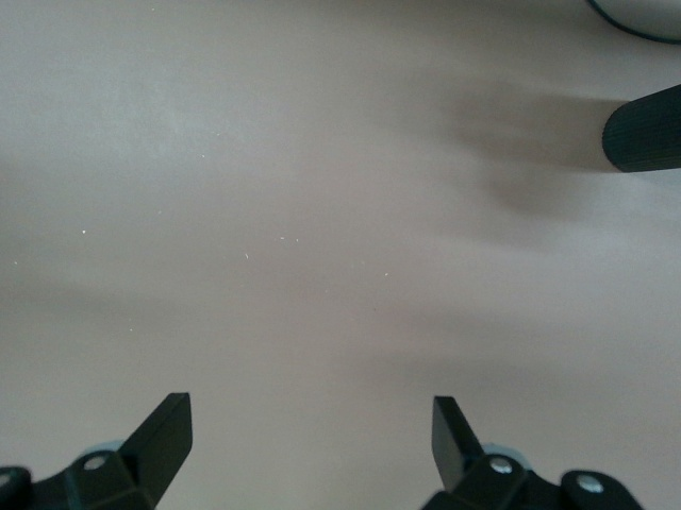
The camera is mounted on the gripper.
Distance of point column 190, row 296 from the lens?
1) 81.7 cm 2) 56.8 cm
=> 2)
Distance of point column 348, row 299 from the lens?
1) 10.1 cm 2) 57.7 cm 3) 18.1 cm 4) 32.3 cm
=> 2)
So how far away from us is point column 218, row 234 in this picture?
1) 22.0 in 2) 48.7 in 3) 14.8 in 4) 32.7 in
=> 1)
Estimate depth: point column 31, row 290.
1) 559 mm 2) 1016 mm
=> 1)
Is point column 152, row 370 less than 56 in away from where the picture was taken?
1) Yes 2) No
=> 1)
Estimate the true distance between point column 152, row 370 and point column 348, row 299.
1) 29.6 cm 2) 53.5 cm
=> 1)
